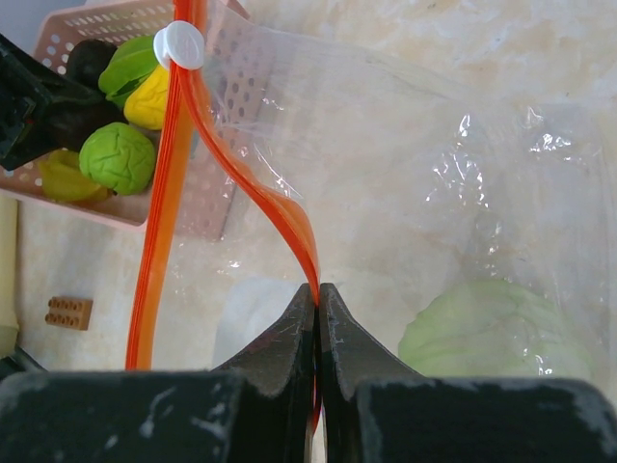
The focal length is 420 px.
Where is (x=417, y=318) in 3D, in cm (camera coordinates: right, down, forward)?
(7.4, 5.9, 27.6)

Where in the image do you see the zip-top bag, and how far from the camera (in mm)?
[460,175], 283 mm

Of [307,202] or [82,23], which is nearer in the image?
[307,202]

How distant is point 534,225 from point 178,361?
31.0 centimetres

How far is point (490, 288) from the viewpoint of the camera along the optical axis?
257mm

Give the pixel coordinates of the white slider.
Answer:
[179, 44]

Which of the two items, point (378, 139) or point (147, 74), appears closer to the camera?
point (378, 139)

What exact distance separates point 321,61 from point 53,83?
0.249m

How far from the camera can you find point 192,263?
15.59 inches

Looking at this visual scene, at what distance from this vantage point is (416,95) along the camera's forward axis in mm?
314

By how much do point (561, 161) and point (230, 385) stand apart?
279 millimetres

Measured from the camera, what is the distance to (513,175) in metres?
0.265

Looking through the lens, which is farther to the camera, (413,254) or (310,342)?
(413,254)

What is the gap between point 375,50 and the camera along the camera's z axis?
0.343m

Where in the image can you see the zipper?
[162, 194]

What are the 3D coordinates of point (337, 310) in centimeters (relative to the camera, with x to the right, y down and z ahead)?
(0.8, 2.2, 11.4)

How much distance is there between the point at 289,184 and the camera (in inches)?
14.07

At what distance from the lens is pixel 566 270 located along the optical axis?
23.7 centimetres

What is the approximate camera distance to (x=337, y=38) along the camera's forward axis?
36.7 cm

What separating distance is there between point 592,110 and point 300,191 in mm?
214
